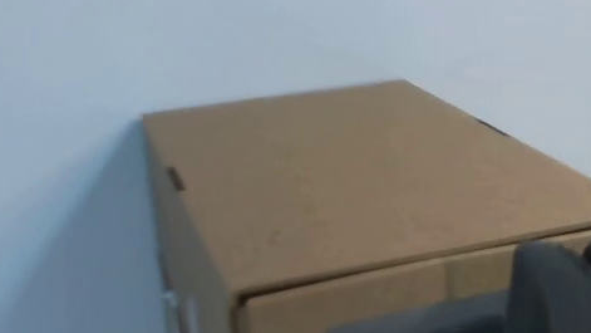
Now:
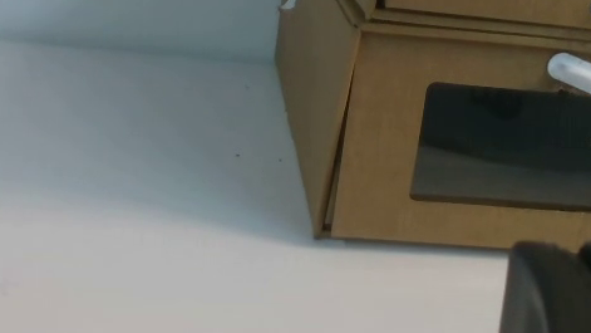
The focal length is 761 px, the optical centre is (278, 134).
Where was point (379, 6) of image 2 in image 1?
out of view
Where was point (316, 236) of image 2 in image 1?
out of view
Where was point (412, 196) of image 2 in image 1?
out of view
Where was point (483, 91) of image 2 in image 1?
out of view
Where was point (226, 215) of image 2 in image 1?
out of view
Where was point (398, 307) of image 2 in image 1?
out of view
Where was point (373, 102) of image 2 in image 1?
out of view
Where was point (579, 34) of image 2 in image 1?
out of view
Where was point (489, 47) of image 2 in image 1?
out of view
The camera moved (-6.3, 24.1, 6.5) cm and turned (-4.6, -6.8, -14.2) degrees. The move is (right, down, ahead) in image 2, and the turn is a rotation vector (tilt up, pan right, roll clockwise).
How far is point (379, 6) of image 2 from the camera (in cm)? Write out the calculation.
Same point in image 1: out of view, so can't triangulate
Depth by eye ≈ 42.5 cm
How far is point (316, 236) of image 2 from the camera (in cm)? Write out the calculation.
Same point in image 1: out of view, so can't triangulate
Depth by eye ≈ 48.3 cm
